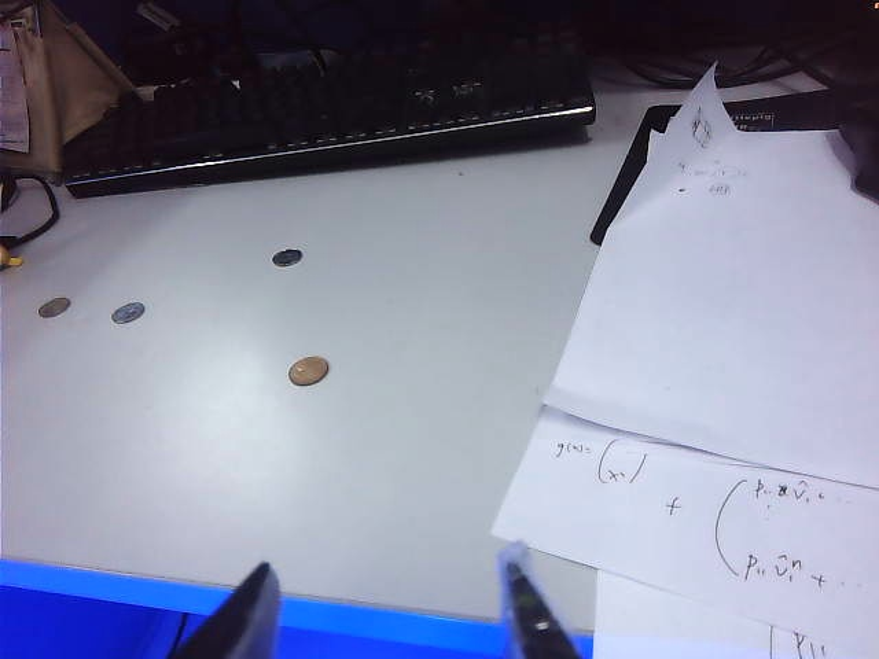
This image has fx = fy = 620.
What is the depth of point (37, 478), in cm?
28.6
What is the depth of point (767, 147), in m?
0.423
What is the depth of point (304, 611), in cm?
21.7
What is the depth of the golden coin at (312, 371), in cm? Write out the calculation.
Real size ≈ 2.2 cm
Endpoints: (287, 371), (328, 371)
Apparent size = 328 - 287 = 41 px
Distance = focal length × real size / apparent size = 620 × 2.2 / 41 = 33.3 cm
